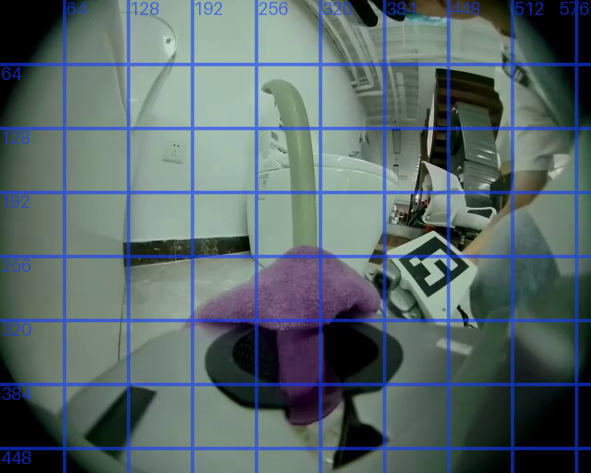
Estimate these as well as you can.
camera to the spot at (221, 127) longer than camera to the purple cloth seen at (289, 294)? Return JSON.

{"estimate": true}

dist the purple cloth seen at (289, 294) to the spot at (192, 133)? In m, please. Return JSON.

{"estimate_m": 0.70}

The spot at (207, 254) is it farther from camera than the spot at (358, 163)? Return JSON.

{"estimate": true}

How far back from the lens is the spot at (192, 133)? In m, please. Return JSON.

{"estimate_m": 0.41}

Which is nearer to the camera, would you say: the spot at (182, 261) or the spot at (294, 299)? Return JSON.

{"estimate": "spot at (294, 299)"}

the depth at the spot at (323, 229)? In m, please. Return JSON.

{"estimate_m": 0.44}

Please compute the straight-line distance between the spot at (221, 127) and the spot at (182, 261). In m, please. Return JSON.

{"estimate_m": 0.62}

